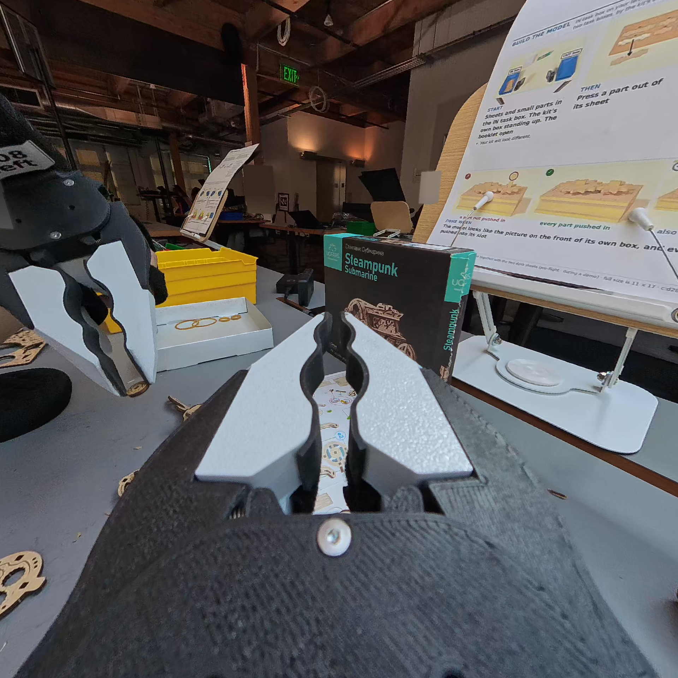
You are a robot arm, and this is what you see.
Query: Which object, the white stand at 550,400 or the white tray at 220,345, has more distance to the camera?
Result: white tray
Query: How distant is the spot at pixel 599,163 from the white tray at 220,345 (cm)? Number only.
Result: 45.8
Query: Along the viewing direction, how far away is the open booklet at 334,429 (cm)? Number only.
Result: 26.5
Query: In terms of distance from the camera, does the spot at pixel 171,55 exceed the disc at 137,388?
Result: yes
Query: How much farther off is the spot at pixel 87,3 than the spot at pixel 236,424 (cm)? Number only.
Result: 319.7
Query: What's the distance from my viewpoint to the spot at pixel 674,64 (cm)? Number only.
Result: 22.1
Query: Could you estimate how far the spot at pixel 657,44 is from the camera (cm)? Number only.
Result: 22.8
